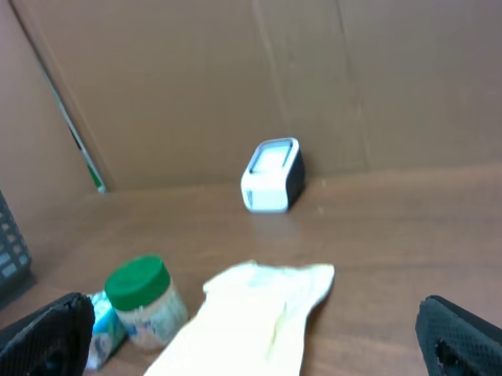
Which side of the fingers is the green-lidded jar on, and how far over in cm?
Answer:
Left 11.7 cm
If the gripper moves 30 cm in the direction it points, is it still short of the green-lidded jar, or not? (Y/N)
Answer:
N
